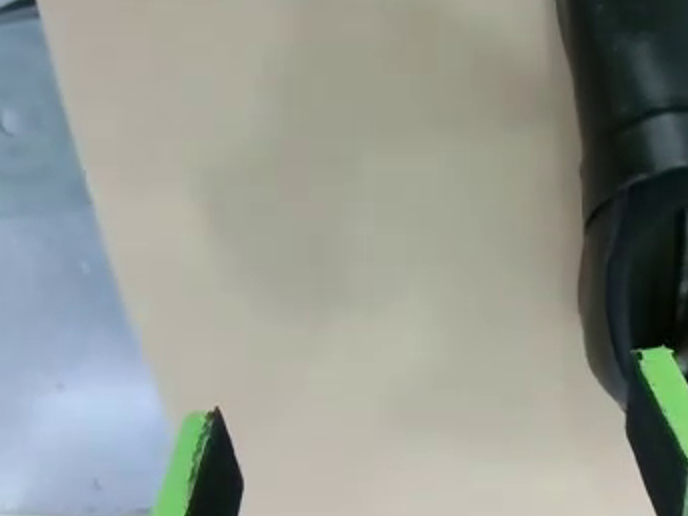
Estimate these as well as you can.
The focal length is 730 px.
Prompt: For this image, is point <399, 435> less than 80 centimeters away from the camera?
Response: Yes.

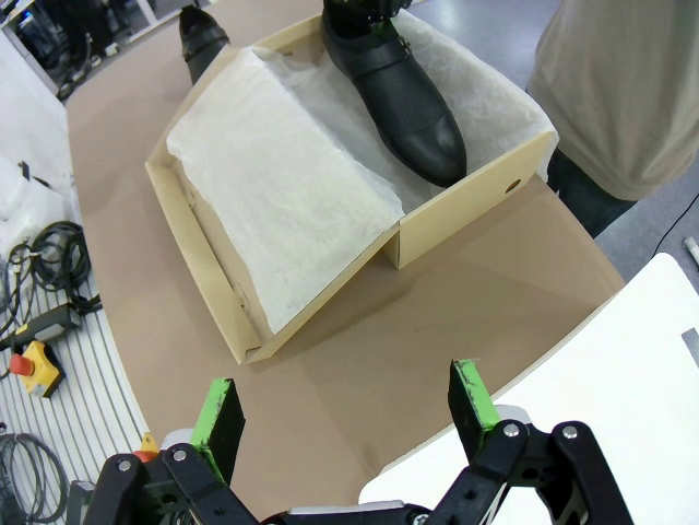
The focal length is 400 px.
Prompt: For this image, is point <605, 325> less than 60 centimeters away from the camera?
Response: Yes.

